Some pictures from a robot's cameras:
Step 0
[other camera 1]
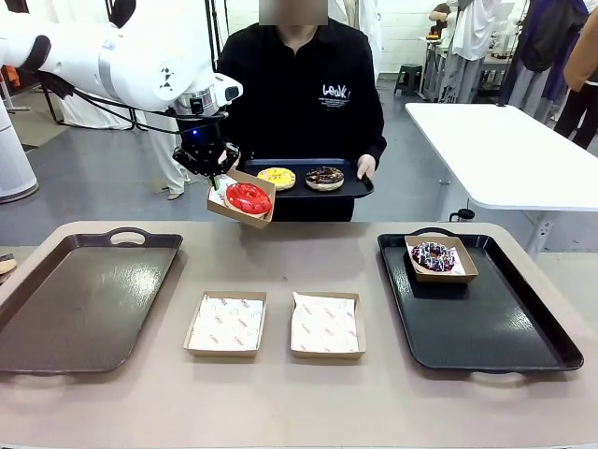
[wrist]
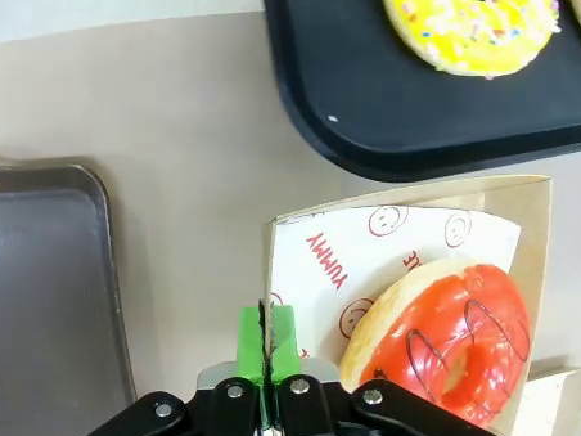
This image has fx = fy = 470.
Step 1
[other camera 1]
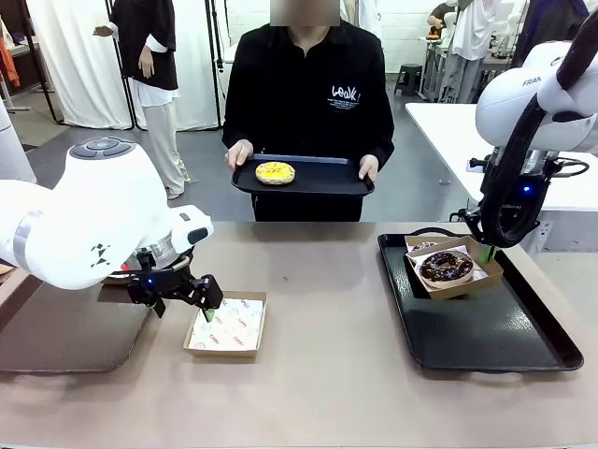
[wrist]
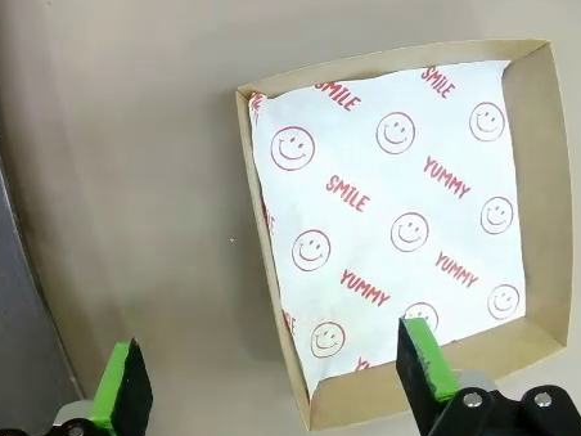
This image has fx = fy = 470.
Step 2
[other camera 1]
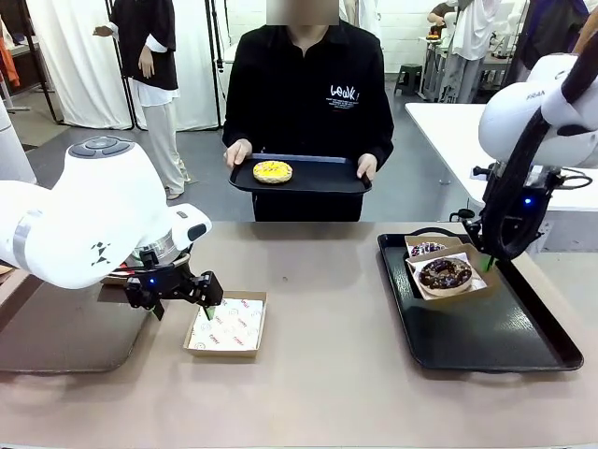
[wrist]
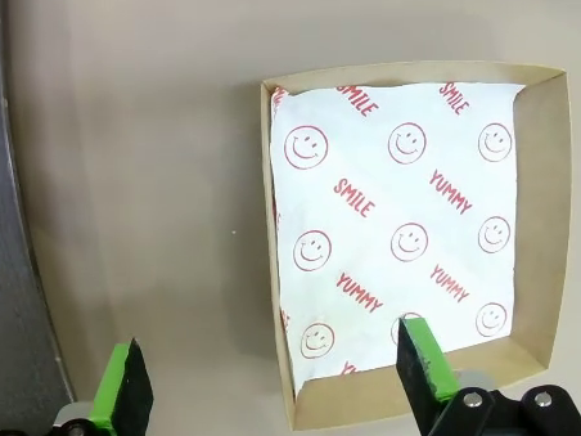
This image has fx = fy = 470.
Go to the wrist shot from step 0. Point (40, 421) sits thirty-five centimetres from the camera.
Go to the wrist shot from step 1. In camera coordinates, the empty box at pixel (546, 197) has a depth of nineteen centimetres.
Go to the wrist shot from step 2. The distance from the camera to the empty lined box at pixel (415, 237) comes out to twenty-one centimetres.
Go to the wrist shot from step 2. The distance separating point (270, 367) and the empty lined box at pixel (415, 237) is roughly nine centimetres.
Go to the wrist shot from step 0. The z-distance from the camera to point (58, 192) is thirty-three centimetres.
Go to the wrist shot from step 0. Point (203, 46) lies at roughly thirty-two centimetres from the camera.
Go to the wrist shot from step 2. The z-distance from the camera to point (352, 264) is twenty-one centimetres.
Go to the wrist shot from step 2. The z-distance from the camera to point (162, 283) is twenty centimetres.
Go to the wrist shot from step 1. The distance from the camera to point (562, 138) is eighteen centimetres.
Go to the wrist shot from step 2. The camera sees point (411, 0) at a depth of eighteen centimetres.
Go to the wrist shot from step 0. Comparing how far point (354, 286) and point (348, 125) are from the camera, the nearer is point (354, 286).
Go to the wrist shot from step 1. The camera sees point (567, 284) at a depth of nineteen centimetres.
